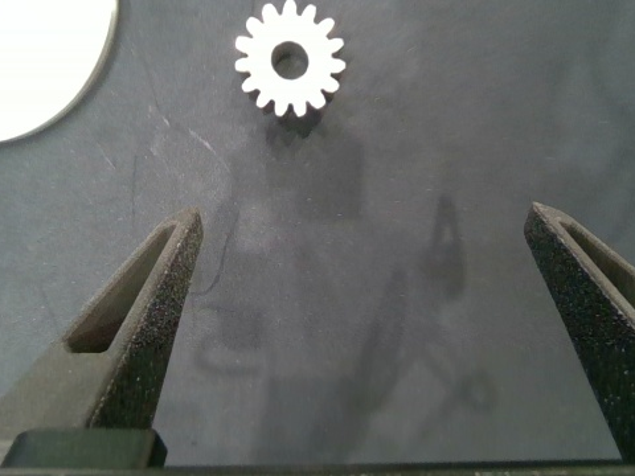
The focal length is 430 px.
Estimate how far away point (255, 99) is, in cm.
18.4
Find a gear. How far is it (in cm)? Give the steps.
Pixel: (289, 31)
Edges: (241, 58), (338, 58)
Size in pixels = 338 − 241 = 97 px
Physical size ≈ 3.7 cm
Depth = focal length × physical size ÷ size in pixels = 430 × 3.7 ÷ 97 = 16.4 cm
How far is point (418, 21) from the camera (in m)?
0.186
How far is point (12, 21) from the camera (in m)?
0.172
